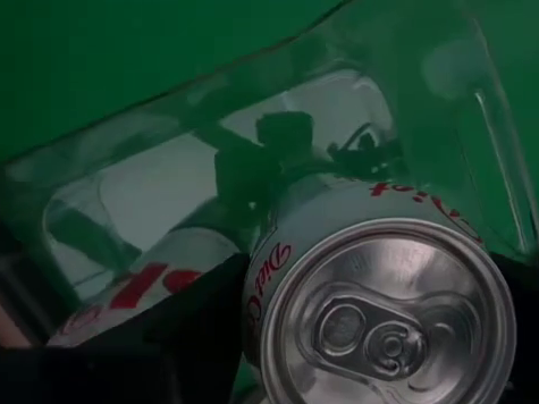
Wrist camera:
Q1. what is distance of the silver can seen at (382, 305) to the camera
[centimeters] Write numbers in words.
A1. eight centimetres

